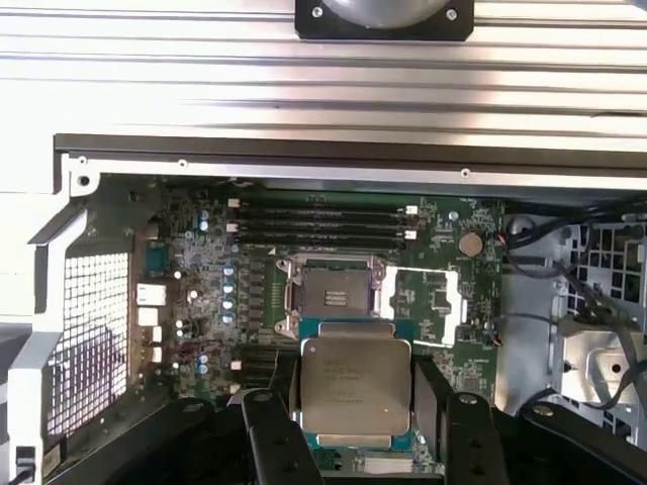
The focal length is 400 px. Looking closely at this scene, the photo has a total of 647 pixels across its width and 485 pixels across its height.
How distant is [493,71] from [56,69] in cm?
40.1

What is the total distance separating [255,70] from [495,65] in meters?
0.217

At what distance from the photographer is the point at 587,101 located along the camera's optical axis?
35.7cm

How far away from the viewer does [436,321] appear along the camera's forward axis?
349 millimetres

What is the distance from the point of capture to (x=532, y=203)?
0.360 meters

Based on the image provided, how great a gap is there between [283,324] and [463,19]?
31.1 cm

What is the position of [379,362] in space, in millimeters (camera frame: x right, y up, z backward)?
(22, -45, -156)

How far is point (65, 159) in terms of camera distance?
197 millimetres

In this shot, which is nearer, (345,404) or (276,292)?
(345,404)

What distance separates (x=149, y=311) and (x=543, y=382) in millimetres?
353

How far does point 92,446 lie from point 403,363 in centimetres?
22.9

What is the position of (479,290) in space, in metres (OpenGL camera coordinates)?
(0.135, -0.038, -0.347)

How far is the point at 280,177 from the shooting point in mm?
197

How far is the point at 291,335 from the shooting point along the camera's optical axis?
1.143 feet

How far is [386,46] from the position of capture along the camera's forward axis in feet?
1.174

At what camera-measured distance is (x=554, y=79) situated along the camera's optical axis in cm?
35.7

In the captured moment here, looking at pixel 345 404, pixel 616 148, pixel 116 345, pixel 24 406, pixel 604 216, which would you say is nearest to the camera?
pixel 345 404

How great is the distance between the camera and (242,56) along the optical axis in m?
0.362

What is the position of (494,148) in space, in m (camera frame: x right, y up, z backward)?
(0.083, 0.048, -0.193)

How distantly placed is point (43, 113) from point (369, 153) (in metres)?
0.340

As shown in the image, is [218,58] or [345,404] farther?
[218,58]

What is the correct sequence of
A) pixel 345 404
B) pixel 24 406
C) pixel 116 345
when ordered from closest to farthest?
pixel 345 404, pixel 24 406, pixel 116 345

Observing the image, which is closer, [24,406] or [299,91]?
[24,406]
